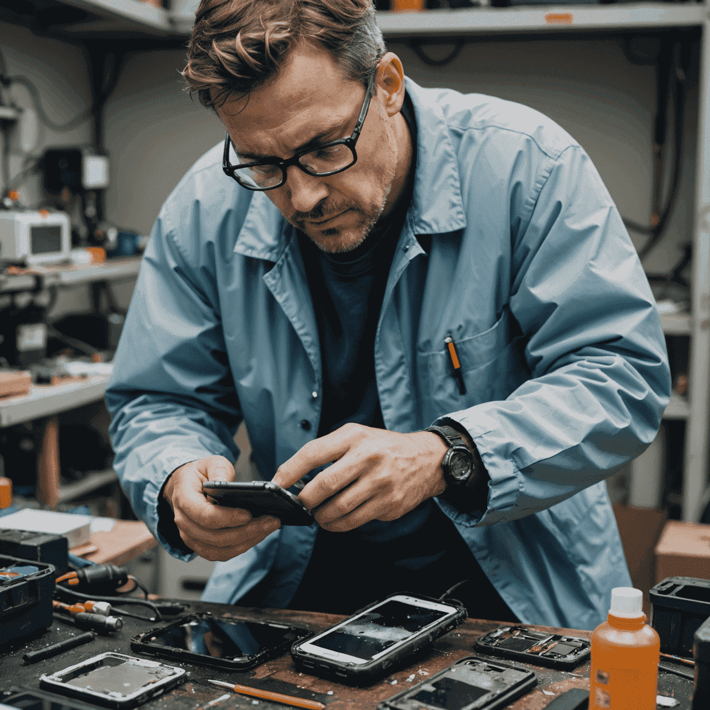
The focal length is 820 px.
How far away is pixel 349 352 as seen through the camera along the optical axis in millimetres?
1294

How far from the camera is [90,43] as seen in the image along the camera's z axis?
3.55 metres

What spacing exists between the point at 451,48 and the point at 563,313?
8.10 ft

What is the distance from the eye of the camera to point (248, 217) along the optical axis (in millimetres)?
1315

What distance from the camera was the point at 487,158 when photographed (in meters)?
1.24

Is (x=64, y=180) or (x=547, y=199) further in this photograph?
(x=64, y=180)

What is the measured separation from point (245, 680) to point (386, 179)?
2.38 feet

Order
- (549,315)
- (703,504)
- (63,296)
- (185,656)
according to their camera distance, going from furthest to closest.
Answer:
1. (63,296)
2. (703,504)
3. (549,315)
4. (185,656)

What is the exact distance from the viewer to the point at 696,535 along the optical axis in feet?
7.89

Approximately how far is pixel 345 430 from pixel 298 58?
1.59 feet

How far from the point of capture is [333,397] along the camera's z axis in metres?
1.31

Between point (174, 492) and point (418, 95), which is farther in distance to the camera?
point (418, 95)

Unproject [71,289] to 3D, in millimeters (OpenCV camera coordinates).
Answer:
(-1180, -271, 3391)

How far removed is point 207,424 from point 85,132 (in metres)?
2.69

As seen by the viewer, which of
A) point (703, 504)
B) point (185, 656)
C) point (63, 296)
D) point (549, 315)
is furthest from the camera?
point (63, 296)

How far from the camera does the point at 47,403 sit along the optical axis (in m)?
2.35

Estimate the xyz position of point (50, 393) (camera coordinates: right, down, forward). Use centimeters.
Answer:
(-89, 11, 239)

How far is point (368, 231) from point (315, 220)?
0.30 feet

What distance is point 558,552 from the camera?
47.9 inches

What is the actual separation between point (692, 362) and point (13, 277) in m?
2.20

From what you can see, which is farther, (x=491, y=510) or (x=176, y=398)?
(x=176, y=398)

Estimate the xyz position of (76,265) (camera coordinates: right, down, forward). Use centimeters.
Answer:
(-100, -32, 292)

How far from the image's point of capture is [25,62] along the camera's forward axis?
10.2 ft
